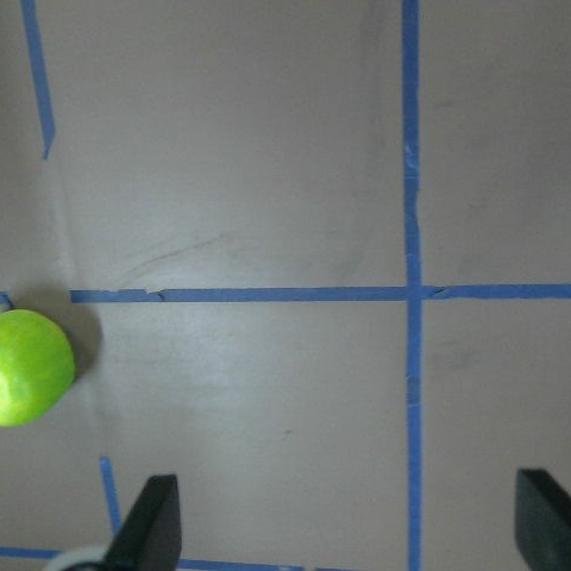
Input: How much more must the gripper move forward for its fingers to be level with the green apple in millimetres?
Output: 198 mm.
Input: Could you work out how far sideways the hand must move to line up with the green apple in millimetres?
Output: 204 mm left.
